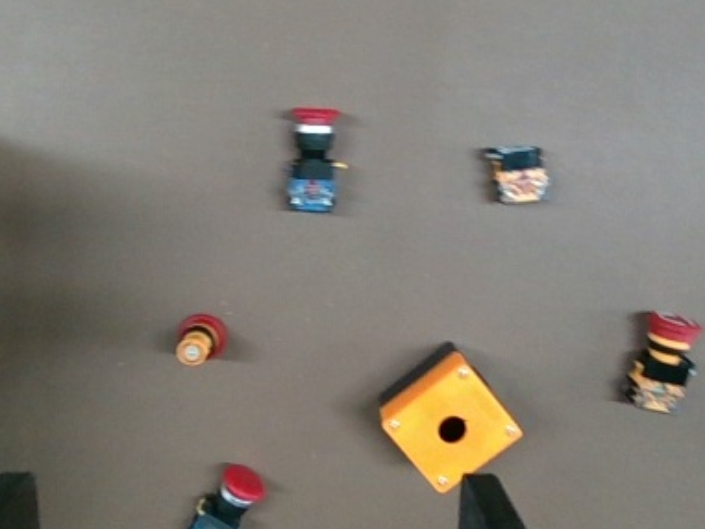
What is the distance between the camera and the red-capped pushbutton at column 226, row 511?
Options: 0.587 metres | 0.305 metres
0.587 metres
Say how far point column 211, row 185 is from the red-capped pushbutton at column 226, row 511.
Options: 0.161 metres | 0.267 metres | 0.736 metres | 0.443 metres
0.267 metres
What depth does the camera see point column 49, row 374 at?
Options: 1.241 metres | 0.277 metres | 0.587 metres
0.587 metres
Would you say point column 211, row 394 lies more than 0.3 metres from where the camera is?
Options: Yes | No
Yes
Estimate the distance between the camera and point column 694, row 441.
Options: 1.577 metres | 0.982 metres | 0.380 metres | 0.611 metres
0.611 metres
What's the camera's distance to point column 184, row 359?
Options: 0.540 metres | 0.285 metres | 0.150 metres
0.540 metres
From where this photo was taken, how far away is point column 211, row 185?
Options: 1.698 metres | 0.564 metres | 0.978 metres | 2.947 metres
0.564 metres
Check whether the distance from the camera to point column 548, row 258 exceeds 0.3 metres.
Options: Yes | No
Yes
